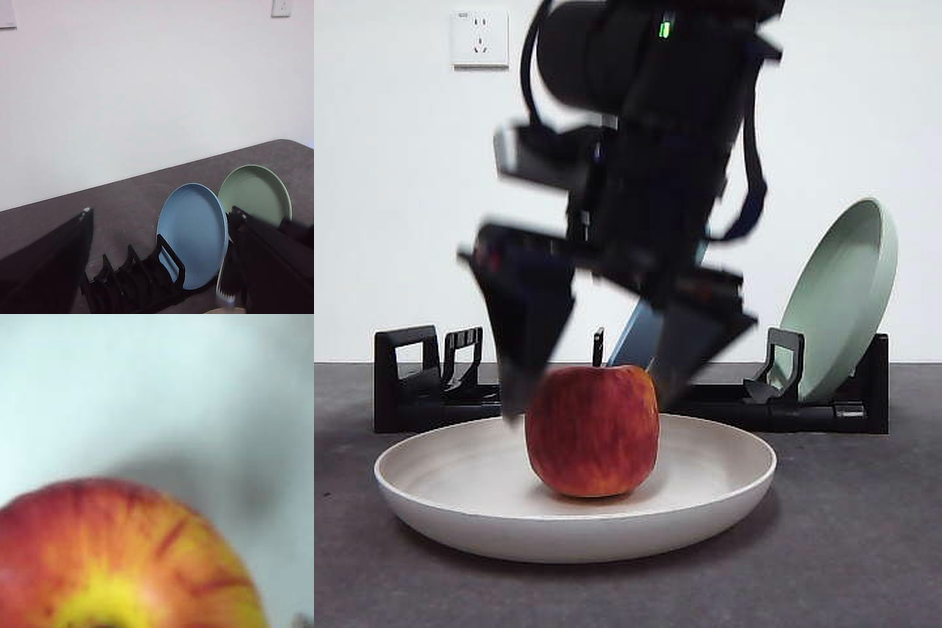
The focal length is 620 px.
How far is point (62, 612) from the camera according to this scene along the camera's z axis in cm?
10.2

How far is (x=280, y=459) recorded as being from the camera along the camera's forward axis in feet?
0.536

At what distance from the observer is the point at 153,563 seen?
10.3cm

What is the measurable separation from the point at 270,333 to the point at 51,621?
89 millimetres

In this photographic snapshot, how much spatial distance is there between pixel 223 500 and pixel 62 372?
0.054 m

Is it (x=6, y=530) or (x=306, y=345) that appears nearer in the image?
(x=6, y=530)

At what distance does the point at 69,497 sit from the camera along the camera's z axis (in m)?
0.105

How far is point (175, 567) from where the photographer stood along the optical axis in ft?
0.340

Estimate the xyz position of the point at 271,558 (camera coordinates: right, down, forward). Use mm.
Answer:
(30, 23, 167)

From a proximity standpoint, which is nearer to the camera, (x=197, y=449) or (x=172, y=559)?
(x=172, y=559)

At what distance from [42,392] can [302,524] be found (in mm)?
76

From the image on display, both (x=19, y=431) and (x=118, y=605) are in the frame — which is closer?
(x=118, y=605)

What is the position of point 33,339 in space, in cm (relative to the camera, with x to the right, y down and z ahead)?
(-3.2, -3.4, 15.9)

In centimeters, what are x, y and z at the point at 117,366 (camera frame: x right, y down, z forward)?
(-1.0, -2.7, 16.2)

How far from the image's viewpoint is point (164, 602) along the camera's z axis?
103mm

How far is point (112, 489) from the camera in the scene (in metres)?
0.108

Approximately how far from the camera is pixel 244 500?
166 mm

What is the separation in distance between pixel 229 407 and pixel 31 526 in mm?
75

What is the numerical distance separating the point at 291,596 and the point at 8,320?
102mm

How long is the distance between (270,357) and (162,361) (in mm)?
26

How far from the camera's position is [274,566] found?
0.167m
